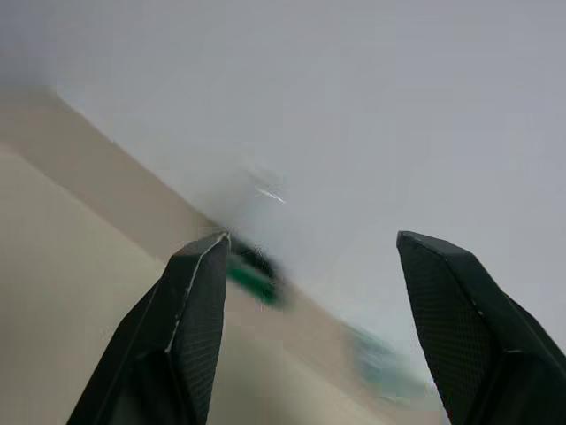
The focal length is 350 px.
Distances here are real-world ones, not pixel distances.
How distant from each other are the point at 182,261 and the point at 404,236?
0.205 ft

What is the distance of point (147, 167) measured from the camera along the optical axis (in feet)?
2.110

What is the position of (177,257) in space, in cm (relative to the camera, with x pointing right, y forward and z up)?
(-2.4, 7.8, -1.0)

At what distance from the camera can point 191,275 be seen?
2.80 inches

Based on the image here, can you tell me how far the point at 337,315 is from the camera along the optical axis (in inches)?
29.43

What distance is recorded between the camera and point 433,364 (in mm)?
79

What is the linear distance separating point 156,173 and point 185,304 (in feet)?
2.061

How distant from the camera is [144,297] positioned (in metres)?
0.069

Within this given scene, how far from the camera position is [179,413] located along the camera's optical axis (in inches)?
2.52

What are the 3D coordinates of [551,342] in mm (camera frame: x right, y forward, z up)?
(47, 60, -22)

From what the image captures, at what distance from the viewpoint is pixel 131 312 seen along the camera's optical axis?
67 millimetres

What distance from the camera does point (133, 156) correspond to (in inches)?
24.88

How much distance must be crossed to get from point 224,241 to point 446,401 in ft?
0.212

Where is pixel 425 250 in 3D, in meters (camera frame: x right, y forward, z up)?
(0.035, 0.085, -0.009)

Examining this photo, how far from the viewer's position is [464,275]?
70 millimetres

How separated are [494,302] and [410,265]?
0.033 meters
